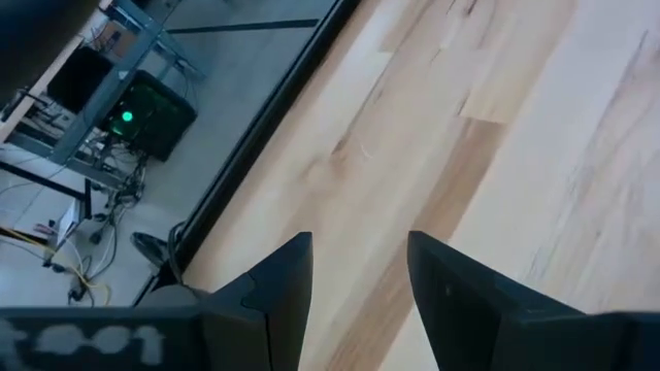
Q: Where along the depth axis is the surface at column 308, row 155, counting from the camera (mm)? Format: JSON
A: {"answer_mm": 314}
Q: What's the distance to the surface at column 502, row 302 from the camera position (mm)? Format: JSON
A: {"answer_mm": 63}
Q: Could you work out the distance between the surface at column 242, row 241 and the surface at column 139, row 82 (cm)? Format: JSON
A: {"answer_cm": 249.8}
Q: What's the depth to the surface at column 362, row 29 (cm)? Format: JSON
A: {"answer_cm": 35.8}
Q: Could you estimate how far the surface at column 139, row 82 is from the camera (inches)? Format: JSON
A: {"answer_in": 91.2}
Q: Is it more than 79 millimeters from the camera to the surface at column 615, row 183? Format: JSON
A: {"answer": true}
